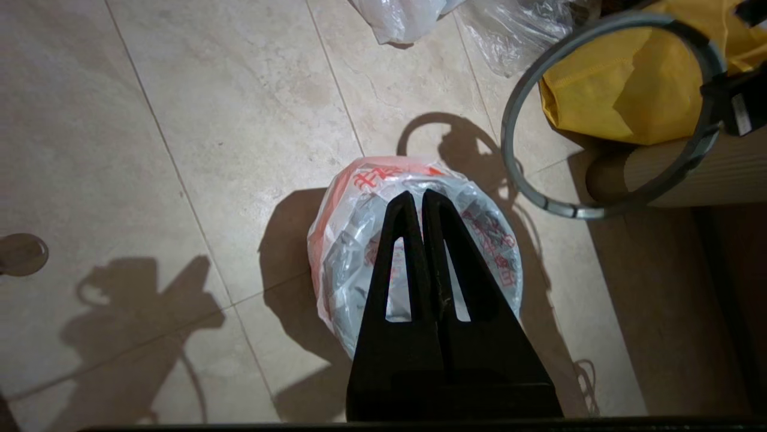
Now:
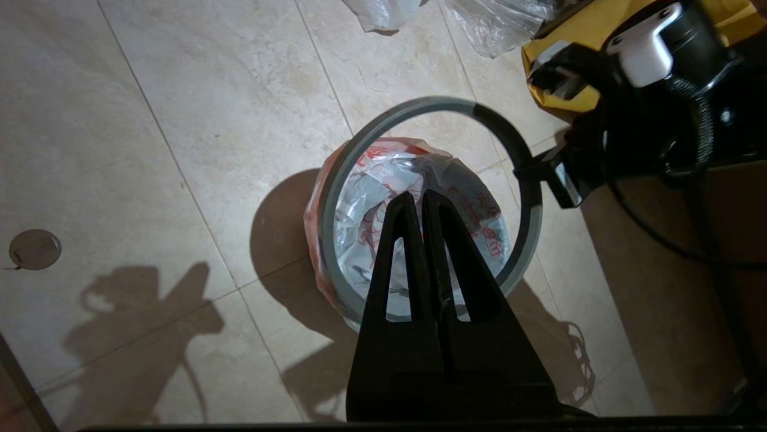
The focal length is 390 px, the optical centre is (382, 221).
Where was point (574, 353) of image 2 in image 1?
[578, 382]
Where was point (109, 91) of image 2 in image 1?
[110, 92]
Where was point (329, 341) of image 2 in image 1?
[326, 363]
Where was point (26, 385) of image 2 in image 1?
out of view
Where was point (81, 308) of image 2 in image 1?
[65, 319]
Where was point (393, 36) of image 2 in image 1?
[408, 50]
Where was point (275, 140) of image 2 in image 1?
[281, 150]
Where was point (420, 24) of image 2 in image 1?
[435, 40]
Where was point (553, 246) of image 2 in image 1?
[562, 273]
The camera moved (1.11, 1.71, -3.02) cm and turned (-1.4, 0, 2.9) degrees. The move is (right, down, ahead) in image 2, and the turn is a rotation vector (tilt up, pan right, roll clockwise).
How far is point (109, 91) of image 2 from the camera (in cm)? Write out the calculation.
In image 1: (110, 92)
Lens distortion: small
With the camera's turn undone = (110, 92) rotated by (1.4, 0, -2.9) degrees = (101, 95)
Parallax in x = 101 - 109 = -8 px, too small to triangulate
Estimated depth ≈ 62.2 cm
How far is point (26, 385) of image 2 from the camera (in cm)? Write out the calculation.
In image 1: out of view, so can't triangulate
Estimated depth ≈ 55.1 cm
